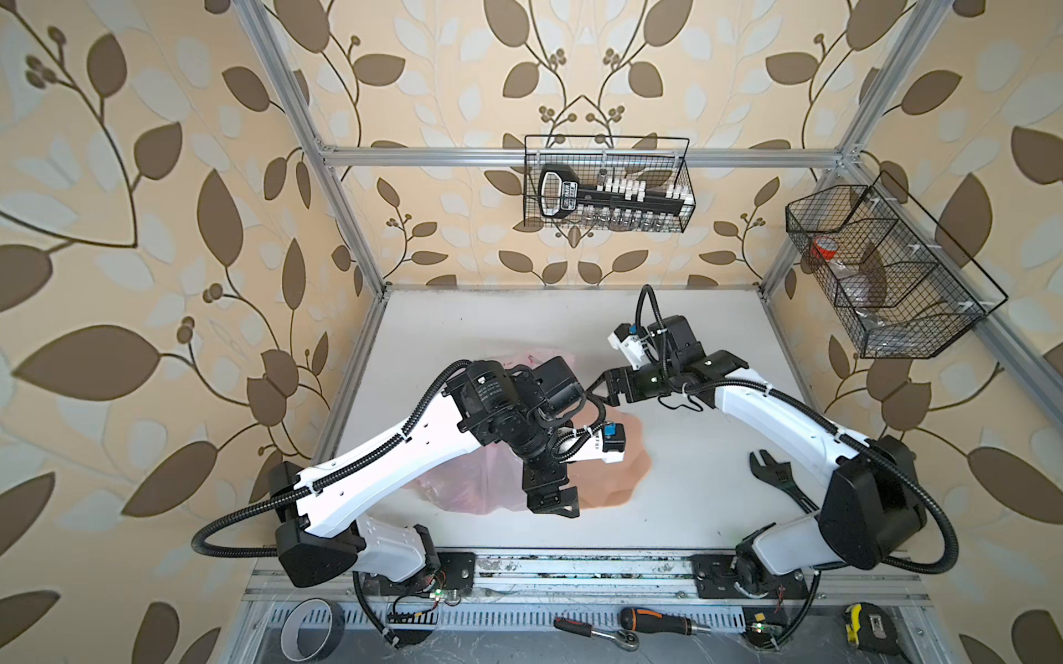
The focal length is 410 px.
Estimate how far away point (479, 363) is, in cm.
47.3
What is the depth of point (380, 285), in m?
1.245
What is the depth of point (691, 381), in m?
0.606
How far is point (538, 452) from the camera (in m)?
0.524
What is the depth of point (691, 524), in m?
0.816
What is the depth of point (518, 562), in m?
0.773
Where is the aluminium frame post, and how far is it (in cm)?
(378, 280), 123.9 cm
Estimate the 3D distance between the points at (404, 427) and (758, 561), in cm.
59.5
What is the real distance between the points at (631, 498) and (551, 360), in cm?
44.4
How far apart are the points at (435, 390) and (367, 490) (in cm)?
11.6
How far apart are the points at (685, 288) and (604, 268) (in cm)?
27.0
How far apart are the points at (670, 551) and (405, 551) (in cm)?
49.1
